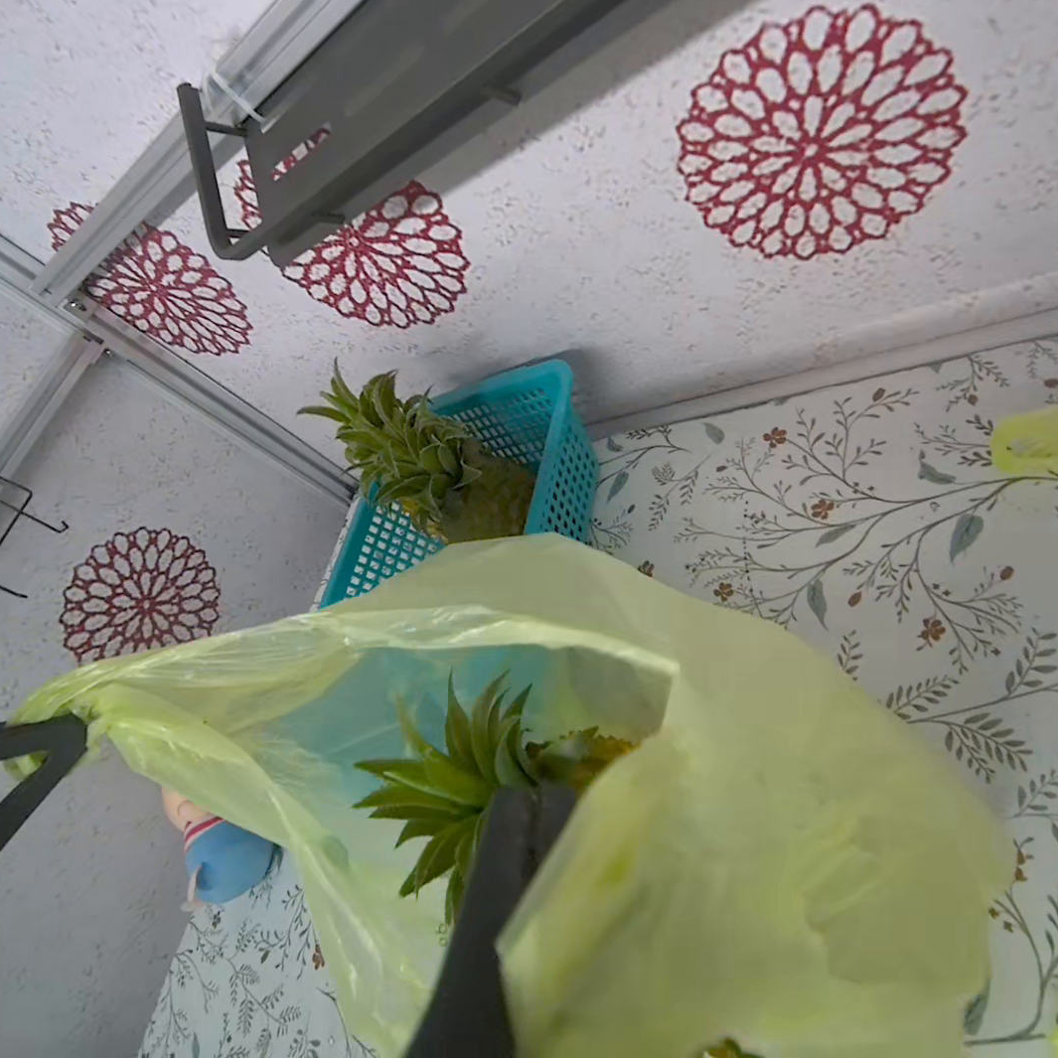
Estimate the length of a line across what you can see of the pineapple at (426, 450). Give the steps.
Real size ≈ 7.9 cm
Opposite edges: (389, 501), (450, 418)
Apparent size = √((450 − 389)² + (501 − 418)²) = 103 px
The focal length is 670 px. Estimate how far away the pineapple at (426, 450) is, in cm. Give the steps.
Depth = focal length × real size / apparent size = 670 × 7.9 / 103 = 51.4 cm
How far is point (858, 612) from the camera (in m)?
0.434
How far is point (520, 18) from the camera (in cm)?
32.9
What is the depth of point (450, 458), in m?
0.532
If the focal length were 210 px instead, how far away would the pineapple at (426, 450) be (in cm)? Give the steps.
Depth = focal length × real size / apparent size = 210 × 7.9 / 103 = 16.1 cm
